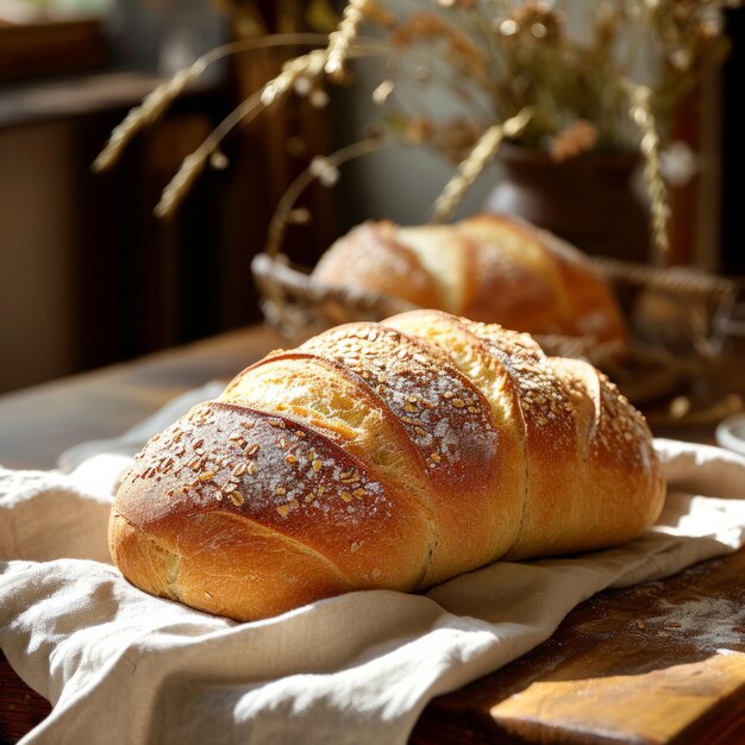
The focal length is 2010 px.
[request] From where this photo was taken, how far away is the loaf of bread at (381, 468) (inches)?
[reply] 38.6
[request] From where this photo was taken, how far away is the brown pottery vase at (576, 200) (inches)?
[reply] 58.8
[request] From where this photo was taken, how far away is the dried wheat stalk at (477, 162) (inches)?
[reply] 52.6
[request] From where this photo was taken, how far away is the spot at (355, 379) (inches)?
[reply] 39.6
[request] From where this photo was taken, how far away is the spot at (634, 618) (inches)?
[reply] 39.2
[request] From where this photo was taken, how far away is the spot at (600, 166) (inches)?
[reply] 58.3
